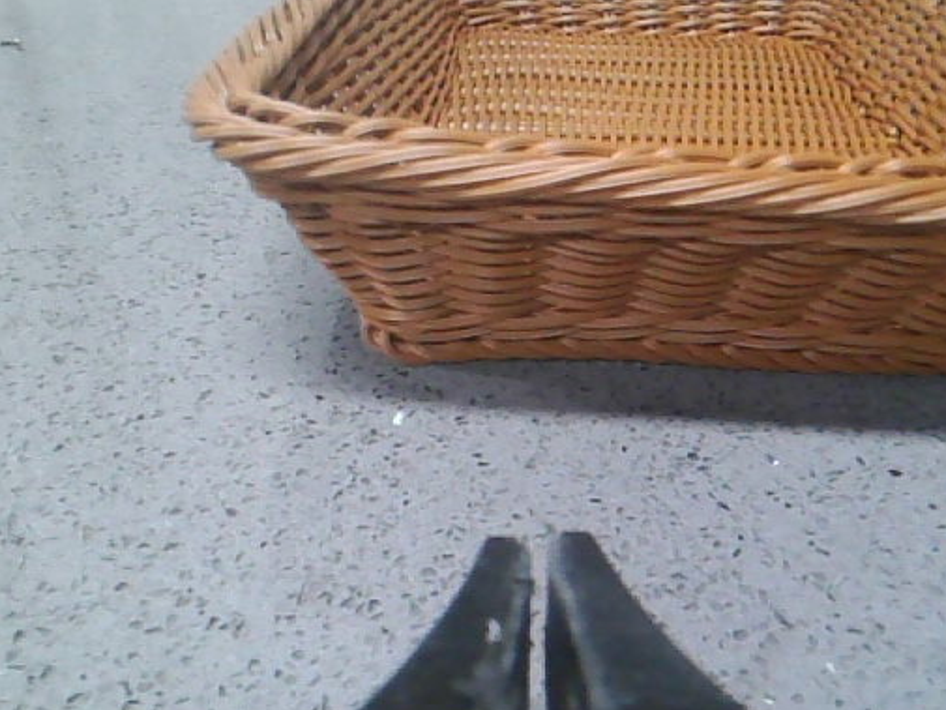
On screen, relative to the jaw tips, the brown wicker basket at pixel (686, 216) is higher.
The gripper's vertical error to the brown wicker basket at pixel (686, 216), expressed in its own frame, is 38 mm up.
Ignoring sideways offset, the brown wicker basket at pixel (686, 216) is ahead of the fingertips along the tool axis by 86 mm.
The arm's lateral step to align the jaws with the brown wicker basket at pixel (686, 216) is 31 mm right.
